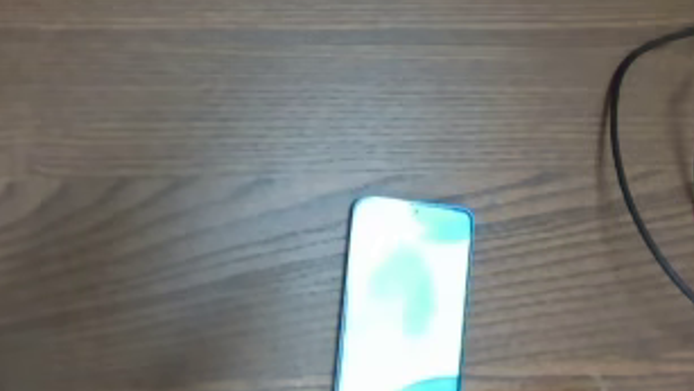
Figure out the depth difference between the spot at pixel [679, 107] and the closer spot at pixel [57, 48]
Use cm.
The gap is 7.1 centimeters.
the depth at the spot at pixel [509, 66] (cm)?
The camera is 48.1 centimeters from the spot at pixel [509, 66].
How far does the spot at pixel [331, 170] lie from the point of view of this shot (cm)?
About 45.1 centimeters from the camera.
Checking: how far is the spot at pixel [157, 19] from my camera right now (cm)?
Approximately 44.2 centimeters.
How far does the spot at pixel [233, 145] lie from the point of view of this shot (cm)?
I'd estimate 44.2 centimeters.
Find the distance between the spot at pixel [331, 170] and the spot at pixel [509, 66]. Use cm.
It comes to 13.8 centimeters.
